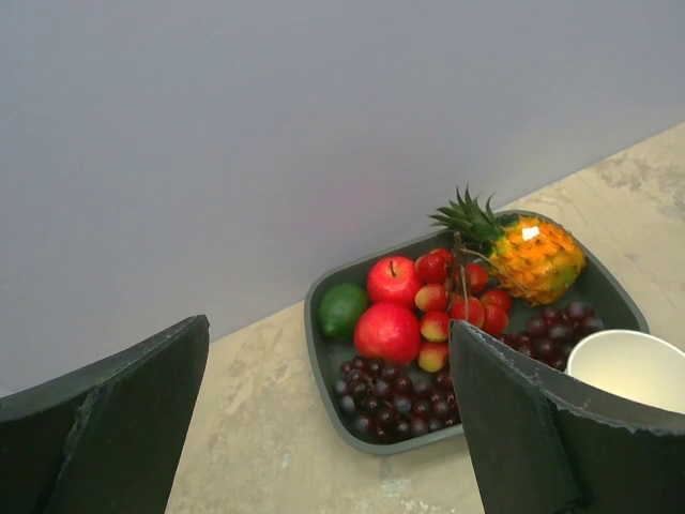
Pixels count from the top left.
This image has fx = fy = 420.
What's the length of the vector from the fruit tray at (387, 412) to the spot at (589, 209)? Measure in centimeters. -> 44.9 centimeters
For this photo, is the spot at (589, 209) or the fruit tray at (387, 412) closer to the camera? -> the fruit tray at (387, 412)
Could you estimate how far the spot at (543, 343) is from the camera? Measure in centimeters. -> 42.7 centimeters
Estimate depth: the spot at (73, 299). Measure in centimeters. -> 47.8 centimeters
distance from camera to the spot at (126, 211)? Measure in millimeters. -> 438 millimeters
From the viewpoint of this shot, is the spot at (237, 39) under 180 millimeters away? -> no
